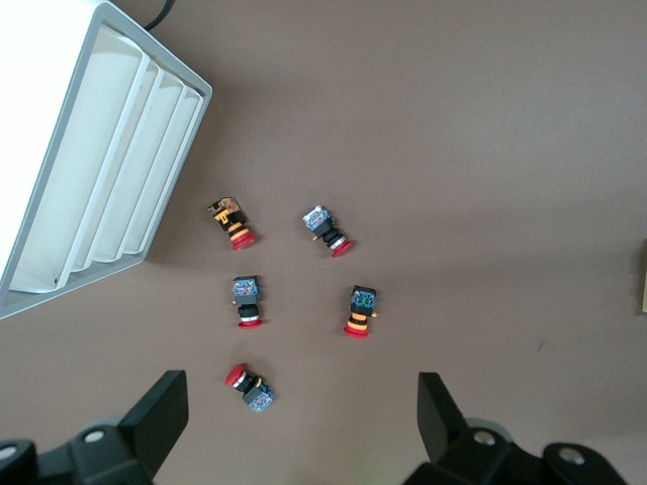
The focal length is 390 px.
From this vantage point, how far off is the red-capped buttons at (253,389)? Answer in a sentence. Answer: From the viewpoint of this photo, the red-capped buttons at (253,389) is 622 millimetres away.
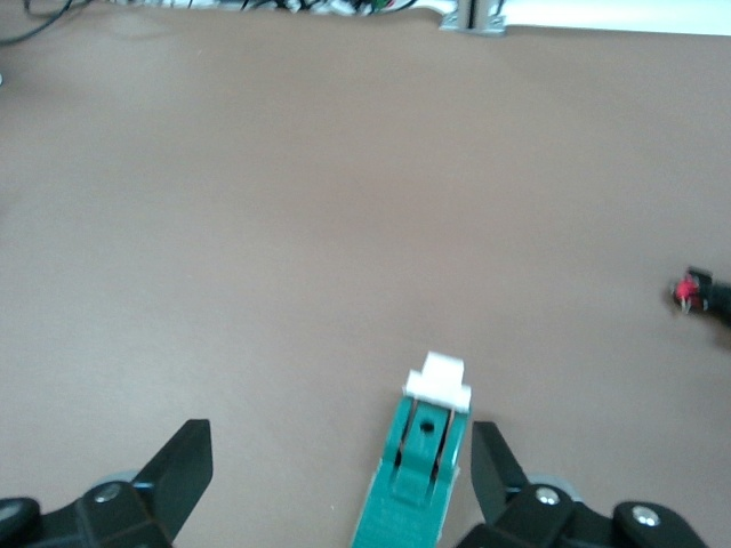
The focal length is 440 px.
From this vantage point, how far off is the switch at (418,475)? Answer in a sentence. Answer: From the viewpoint of this photo, the switch at (418,475) is 249 millimetres away.
